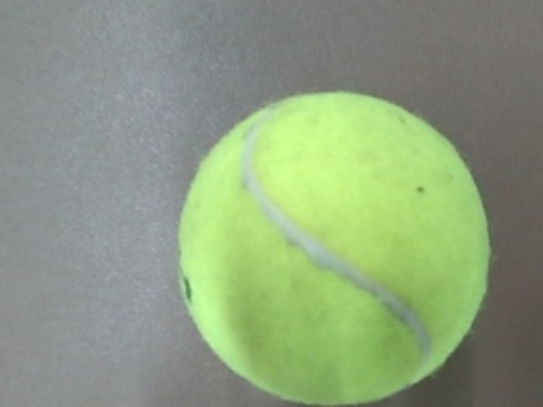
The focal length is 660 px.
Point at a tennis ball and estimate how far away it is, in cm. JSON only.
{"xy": [337, 251], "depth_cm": 12.1}
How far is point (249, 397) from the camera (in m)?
0.172
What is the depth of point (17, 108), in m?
0.160
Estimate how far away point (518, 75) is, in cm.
17.0
